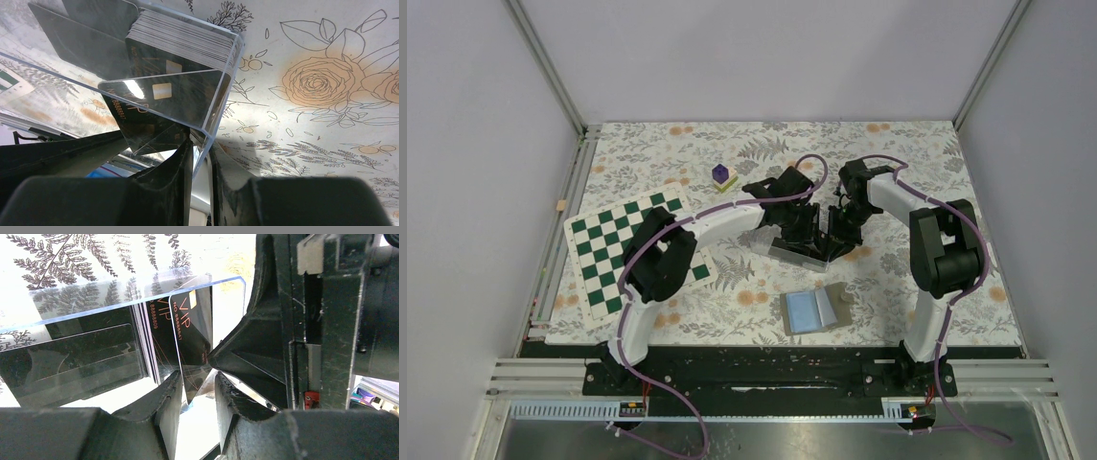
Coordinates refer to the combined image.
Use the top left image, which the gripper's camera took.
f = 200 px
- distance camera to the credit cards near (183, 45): 10.8 cm.
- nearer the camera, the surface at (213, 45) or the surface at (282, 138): The surface at (213, 45).
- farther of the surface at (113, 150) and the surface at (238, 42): The surface at (113, 150).
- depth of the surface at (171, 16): 11.2 cm.
